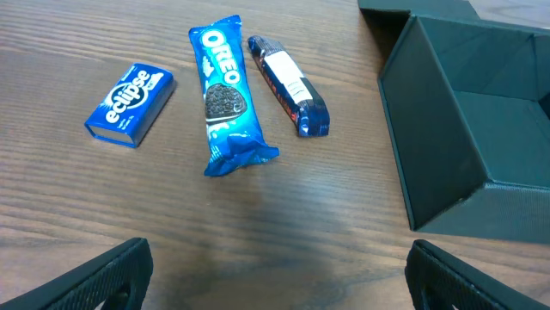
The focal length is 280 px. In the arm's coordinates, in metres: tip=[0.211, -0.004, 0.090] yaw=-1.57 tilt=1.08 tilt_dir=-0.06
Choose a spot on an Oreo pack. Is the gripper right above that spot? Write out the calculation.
Oreo pack: at (239, 149)
Where the gripper would land: (255, 301)
Gap right in the image ≈ -0.019 m
Gap up in the image ≈ 0.094 m
Image right, in the arm's axes = (cos(yaw), sin(yaw)) = (cos(-1.57), sin(-1.57)) = (0.001, -1.000)
Image up, in the arm's axes = (-sin(yaw), cos(yaw)) = (1.000, 0.001)
Move = gap right · image right + gap up · image up = -0.019 · (0.001, -1.000) + 0.094 · (1.000, 0.001) = (0.094, 0.019) m
Goal = tip + move = (0.211, -0.004) + (0.094, 0.019) = (0.305, 0.015) m
Length of the move = √(0.094² + 0.019²) = 0.096 m
Lined up (within 0.02 m)? 0.096 ≥ 0.02, so no
